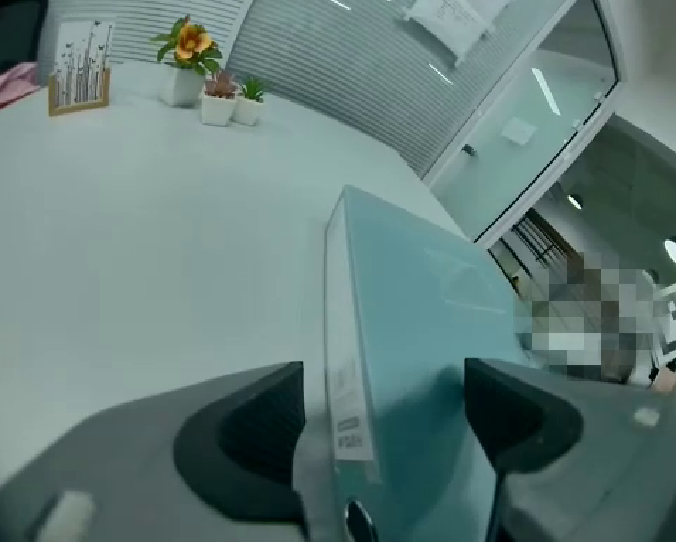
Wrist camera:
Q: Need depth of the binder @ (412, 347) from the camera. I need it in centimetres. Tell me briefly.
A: 10.1 cm.
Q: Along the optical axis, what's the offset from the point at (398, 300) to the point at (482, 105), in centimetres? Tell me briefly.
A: By about 59.3 cm.
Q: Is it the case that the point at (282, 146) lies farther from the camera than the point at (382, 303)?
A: yes
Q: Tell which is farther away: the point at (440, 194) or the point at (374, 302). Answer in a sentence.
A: The point at (440, 194) is more distant.
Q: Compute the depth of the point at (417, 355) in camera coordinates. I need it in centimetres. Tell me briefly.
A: About 9.9 cm from the camera.
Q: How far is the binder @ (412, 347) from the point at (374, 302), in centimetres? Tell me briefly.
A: Approximately 3.1 cm.
